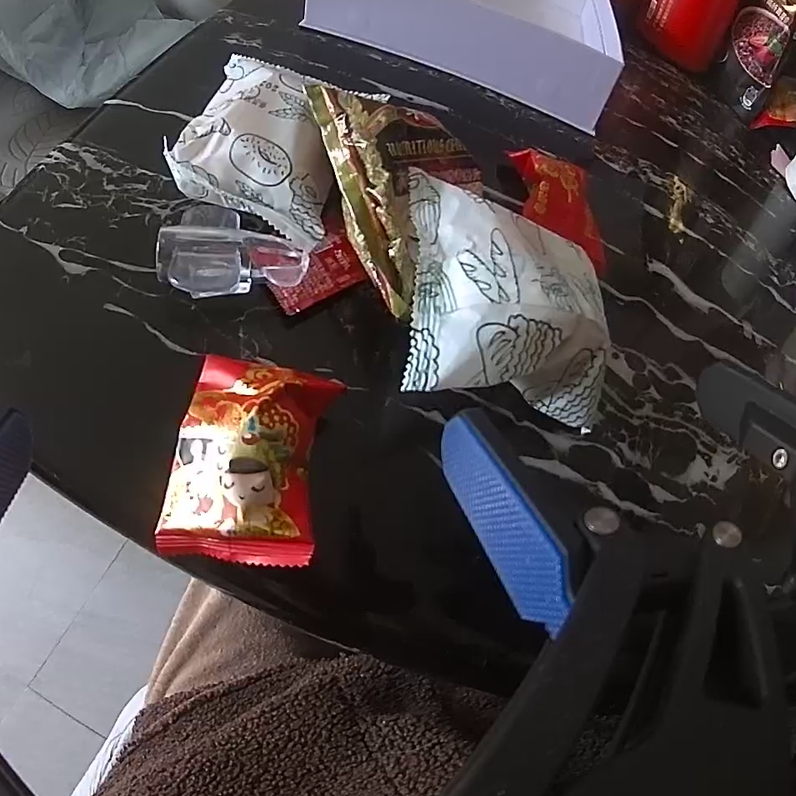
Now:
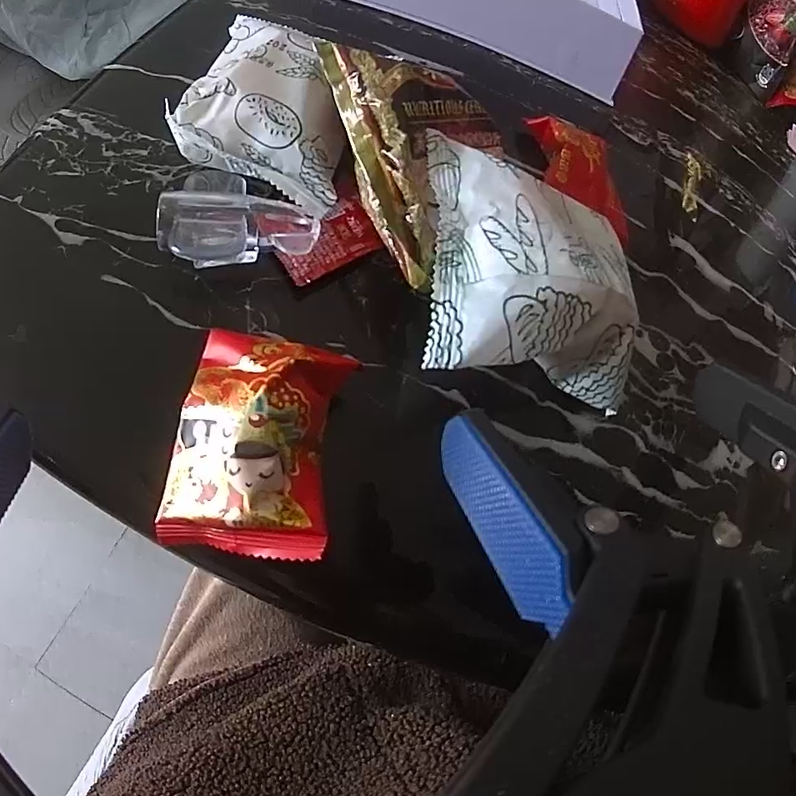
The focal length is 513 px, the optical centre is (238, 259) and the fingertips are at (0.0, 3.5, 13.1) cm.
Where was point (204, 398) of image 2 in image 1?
[200, 419]
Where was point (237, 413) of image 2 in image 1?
[232, 432]
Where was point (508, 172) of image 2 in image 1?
[485, 207]
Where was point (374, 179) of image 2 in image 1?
[359, 215]
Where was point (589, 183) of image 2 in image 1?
[567, 214]
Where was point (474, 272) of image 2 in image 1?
[451, 302]
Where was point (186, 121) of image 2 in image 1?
[183, 158]
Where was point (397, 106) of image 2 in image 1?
[381, 146]
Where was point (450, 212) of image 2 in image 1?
[429, 246]
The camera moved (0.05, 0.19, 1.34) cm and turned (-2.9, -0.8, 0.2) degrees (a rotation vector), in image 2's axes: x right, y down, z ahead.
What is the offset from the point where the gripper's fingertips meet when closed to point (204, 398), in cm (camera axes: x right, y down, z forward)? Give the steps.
Same point in image 1: (200, 419)
Lens distortion: small
With the camera's turn undone = (200, 419) rotated by (2.9, 0.8, -0.2) degrees = (208, 391)
Disparity in y = 391 - 398 = -7 px, too small to triangulate
Depth ≈ 15.3 cm
Right of the camera ≈ -1.1 cm
Down from the camera ≈ 4.3 cm
Offset = (right, down, depth) - fingertips = (-1.1, 4.3, 15.3) - (0.0, 3.5, 13.1) = (-1.1, 0.8, 2.2) cm
Between the fingers? no
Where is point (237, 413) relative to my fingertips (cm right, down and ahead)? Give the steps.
Same point in image 1: (232, 432)
Lens distortion: small
With the camera's turn undone = (232, 432) rotated by (2.9, 0.8, -0.2) degrees = (240, 404)
Disparity in y = 404 - 413 = -9 px, too small to triangulate
Depth ≈ 14.1 cm
Right of the camera ≈ 0.0 cm
Down from the camera ≈ 4.4 cm
Offset = (right, down, depth) - fingertips = (0.0, 4.4, 14.1) - (0.0, 3.5, 13.1) = (0.0, 0.9, 1.0) cm
Between the fingers? maybe
